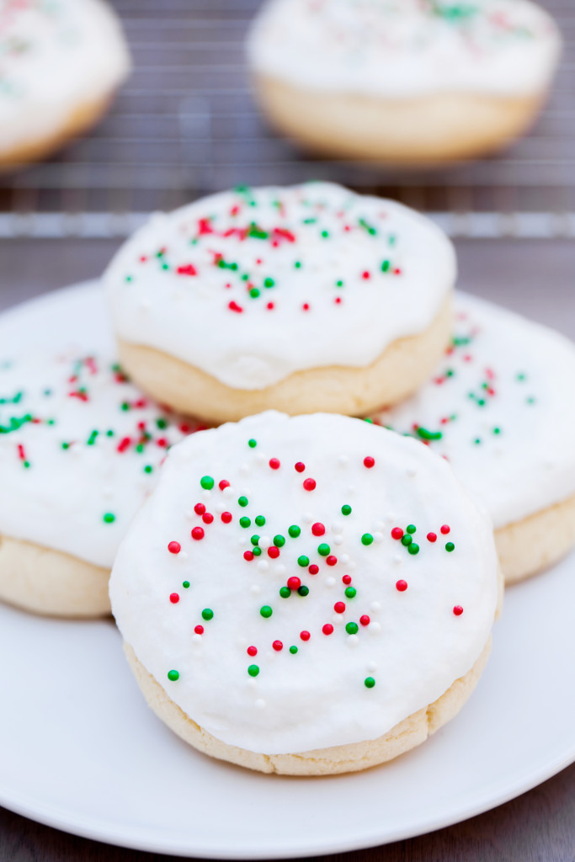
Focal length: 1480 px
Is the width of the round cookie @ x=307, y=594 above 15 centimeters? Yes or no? no
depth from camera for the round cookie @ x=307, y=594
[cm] 26.4
